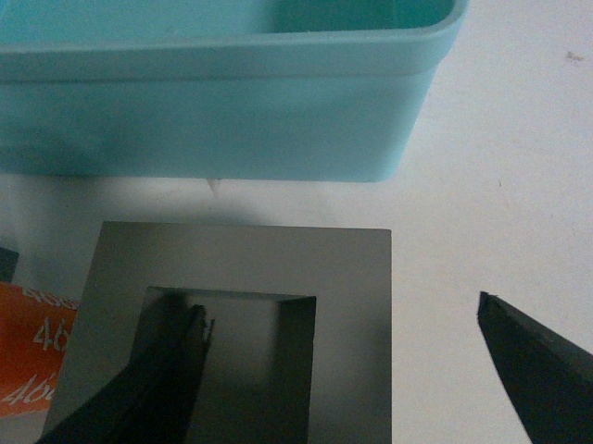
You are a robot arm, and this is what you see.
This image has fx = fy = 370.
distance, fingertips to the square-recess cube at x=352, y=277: 0.011 meters
